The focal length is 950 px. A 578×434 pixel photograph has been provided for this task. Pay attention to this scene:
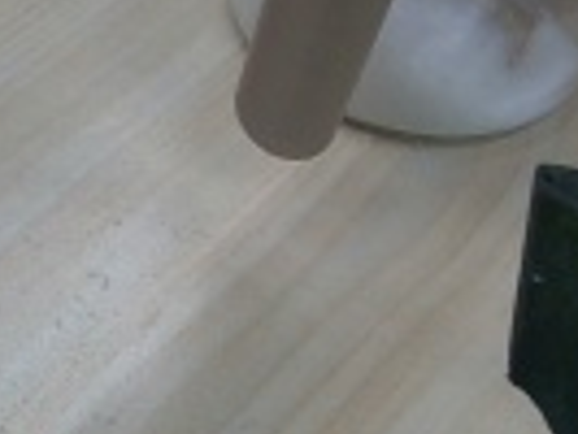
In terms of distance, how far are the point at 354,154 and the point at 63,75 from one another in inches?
2.39

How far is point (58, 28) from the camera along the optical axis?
0.196 meters

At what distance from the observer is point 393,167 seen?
0.635 feet

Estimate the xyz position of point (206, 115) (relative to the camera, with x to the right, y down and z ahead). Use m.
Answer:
(-0.017, -0.021, 0.191)

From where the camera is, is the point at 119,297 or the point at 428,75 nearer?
the point at 119,297

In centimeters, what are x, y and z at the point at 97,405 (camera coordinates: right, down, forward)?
(-3.1, 3.0, 14.9)

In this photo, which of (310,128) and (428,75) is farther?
(428,75)

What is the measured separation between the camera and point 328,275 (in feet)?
0.572

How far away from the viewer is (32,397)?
5.80 inches

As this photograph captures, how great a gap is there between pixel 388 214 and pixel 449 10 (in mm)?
40

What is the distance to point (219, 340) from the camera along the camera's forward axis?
16.2 centimetres

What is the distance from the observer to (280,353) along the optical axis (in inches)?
6.42

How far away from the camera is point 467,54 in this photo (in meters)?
0.181

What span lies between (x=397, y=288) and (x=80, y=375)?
5.9 centimetres

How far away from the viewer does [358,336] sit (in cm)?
16.9

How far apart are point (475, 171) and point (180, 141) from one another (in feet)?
0.194

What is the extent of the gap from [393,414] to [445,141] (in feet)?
0.208

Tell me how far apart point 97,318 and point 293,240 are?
4.0 cm

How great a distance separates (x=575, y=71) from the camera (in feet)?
0.672

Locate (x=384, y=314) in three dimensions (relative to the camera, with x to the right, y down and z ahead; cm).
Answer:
(1.6, 1.7, 17.2)
